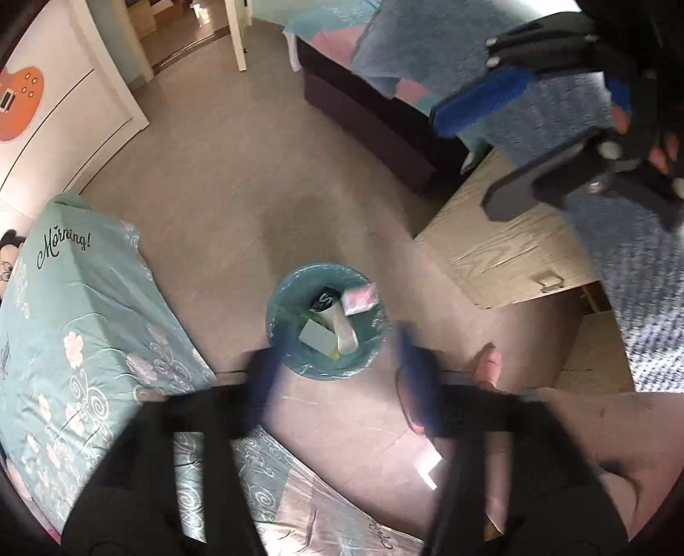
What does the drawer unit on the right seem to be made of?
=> Light-coloured wood or wood-look board
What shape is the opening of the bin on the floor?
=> Round
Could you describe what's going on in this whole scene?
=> The camera looks down into a room with a plain floor, where a container with a few discarded-looking items sits in the middle. Fabric-covered furniture and a light wood unit surround it, and a person's foot is visible at the lower right. Dark gripper jaws with blue pads show at the bottom, and a similar gripper appears at the upper right.
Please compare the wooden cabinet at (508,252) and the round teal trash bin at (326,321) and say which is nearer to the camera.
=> wooden cabinet
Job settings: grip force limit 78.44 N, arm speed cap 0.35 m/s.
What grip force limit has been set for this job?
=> 78.44 N
